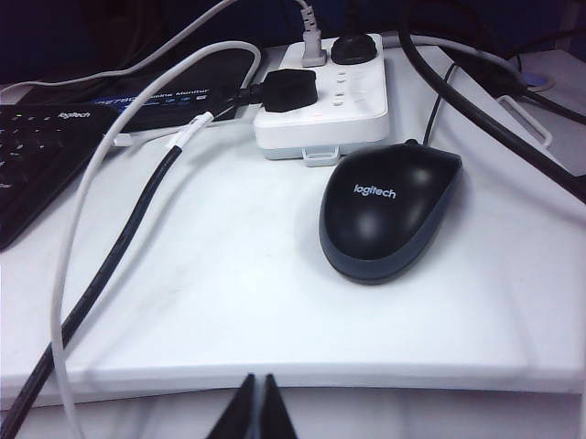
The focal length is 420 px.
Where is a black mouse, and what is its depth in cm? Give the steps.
Pixel: (387, 196)
Edges: (327, 185), (435, 230)
Size in the image = √((435 - 327)² + (230 - 185)²) = 117 px
Physical size ≈ 5.6 cm
Distance from the camera = focal length · physical size / size in the image = 420 · 5.6 / 117 = 20.1 cm
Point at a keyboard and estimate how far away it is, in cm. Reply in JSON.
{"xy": [49, 142], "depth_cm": 30.1}
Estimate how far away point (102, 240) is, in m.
0.244
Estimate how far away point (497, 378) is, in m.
0.155
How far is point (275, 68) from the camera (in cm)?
43.8
